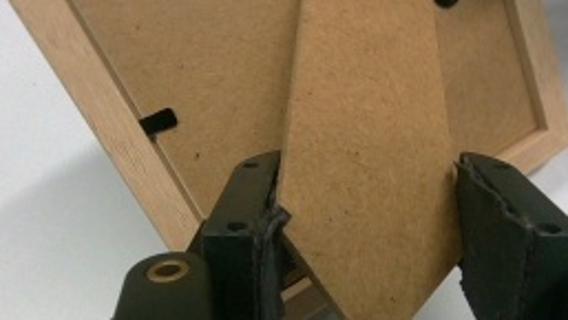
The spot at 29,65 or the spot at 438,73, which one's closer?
spot at 438,73

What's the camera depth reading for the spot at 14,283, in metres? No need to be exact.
0.17

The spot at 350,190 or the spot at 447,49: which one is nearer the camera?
spot at 350,190

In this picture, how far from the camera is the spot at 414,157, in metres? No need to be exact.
0.09

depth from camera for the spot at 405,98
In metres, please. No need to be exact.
0.09

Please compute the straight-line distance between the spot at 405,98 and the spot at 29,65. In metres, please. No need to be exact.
0.22

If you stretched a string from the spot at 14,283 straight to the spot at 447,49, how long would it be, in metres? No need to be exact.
0.16

